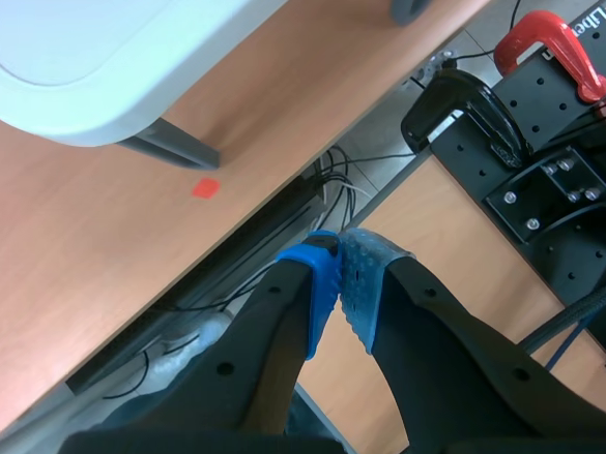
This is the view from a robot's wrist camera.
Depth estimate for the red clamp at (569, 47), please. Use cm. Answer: About 33.9 cm from the camera.
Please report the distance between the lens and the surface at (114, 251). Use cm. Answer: Depth: 42.7 cm.
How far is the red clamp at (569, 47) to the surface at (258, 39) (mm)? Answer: It's about 277 mm.
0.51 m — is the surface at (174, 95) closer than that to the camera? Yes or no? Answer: yes
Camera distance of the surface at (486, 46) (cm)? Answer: Somewhere near 101.9 cm.
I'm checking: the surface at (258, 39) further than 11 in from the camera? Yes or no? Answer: yes
